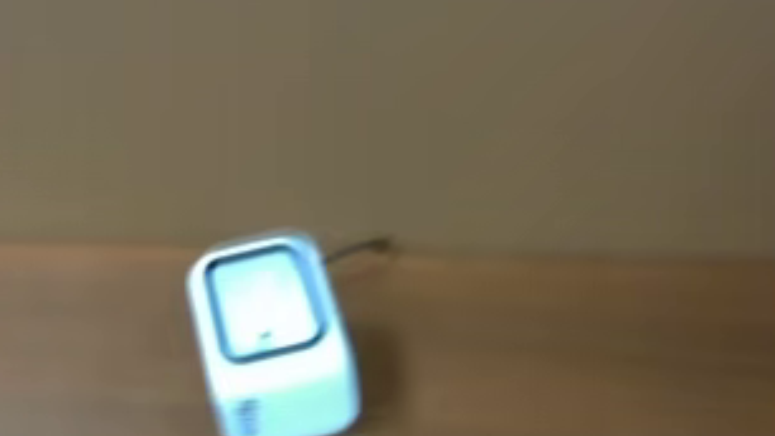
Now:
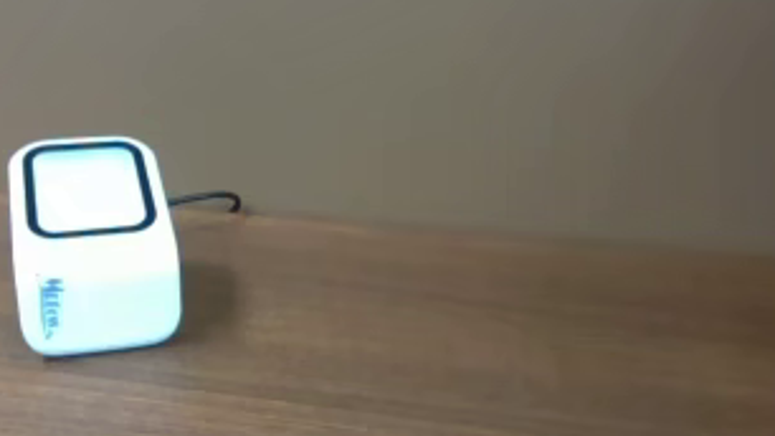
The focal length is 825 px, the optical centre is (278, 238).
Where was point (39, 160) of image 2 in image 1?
[217, 276]
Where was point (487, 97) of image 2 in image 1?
[625, 143]
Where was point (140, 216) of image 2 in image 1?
[312, 330]
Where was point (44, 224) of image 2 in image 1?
[232, 348]
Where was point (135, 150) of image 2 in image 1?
[297, 254]
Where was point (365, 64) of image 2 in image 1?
[501, 122]
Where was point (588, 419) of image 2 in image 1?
out of view
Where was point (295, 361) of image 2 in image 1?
out of view
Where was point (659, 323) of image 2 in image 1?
out of view
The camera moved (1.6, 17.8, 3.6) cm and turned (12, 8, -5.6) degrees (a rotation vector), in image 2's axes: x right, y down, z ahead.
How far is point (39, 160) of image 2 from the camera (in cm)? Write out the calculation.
Match in image 1: (217, 276)
Lens distortion: small
Corrected for the turn = (217, 276) rotated by (-12, -8, 5.6) degrees = (83, 444)
Shift in y = 444 - 160 = 284 px
Pixels from centre = 444 - 238 = 206 px
Depth = (focal length * move down - pixels from centre * move ahead) / shift = (825 * 17.8 - 206 * 3.6) / 284 = (14685 - 741.6) / 284 = 13943.4 / 284 = 49.1 cm
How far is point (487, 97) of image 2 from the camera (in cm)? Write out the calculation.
Match in image 1: (625, 143)
Lens distortion: small
Corrected for the turn = (625, 143) rotated by (-12, -8, 5.6) degrees = (495, 344)
Shift in y = 344 - 97 = 247 px
Pixels from centre = 344 - 238 = 106 px
Depth = (focal length * move down - pixels from centre * move ahead) / shift = (825 * 17.8 - 106 * 3.6) / 247 = (14685 - 381.6) / 247 = 14303.4 / 247 = 57.9 cm
